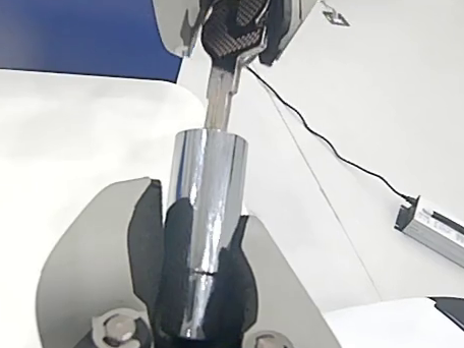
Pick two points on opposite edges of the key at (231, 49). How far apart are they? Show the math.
Actual size: about 1.4 cm
Edge pixels: (202, 46), (257, 53)
Apparent size = sqrt((257 - 202)^2 + (53 - 46)^2) = 55 px
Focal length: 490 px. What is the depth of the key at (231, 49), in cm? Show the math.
Distance = focal length * actual size / apparent size = 490 * 1.4 / 55 = 12.5 cm
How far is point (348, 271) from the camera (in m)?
1.388
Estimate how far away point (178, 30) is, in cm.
11.4
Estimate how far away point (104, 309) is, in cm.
8.8
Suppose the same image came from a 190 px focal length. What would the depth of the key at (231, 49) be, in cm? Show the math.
Distance = focal length * actual size / apparent size = 190 * 1.4 / 55 = 4.8 cm
